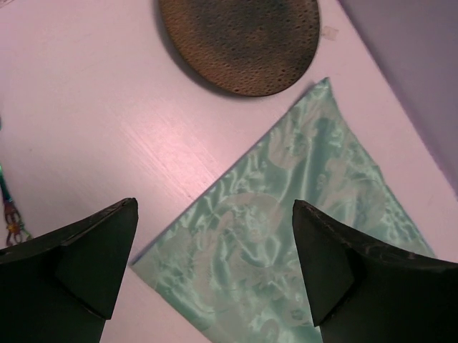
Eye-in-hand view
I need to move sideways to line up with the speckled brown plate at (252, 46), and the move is 44 mm to the right.
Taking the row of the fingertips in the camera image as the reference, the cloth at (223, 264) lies below it.
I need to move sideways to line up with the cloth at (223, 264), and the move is 5 mm to the right.
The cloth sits 396 mm from the camera.
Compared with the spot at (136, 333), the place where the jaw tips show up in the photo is higher.
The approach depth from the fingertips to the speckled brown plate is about 317 mm.
